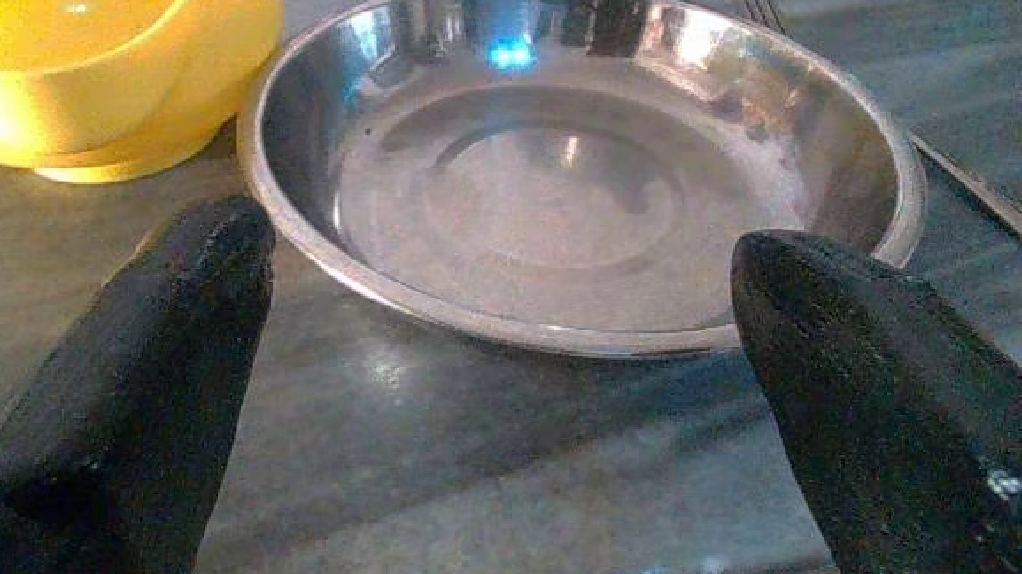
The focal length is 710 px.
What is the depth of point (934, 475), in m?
0.062
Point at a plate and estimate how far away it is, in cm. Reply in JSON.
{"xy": [580, 170], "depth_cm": 20.2}
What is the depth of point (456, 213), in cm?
18.9
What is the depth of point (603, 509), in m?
0.126
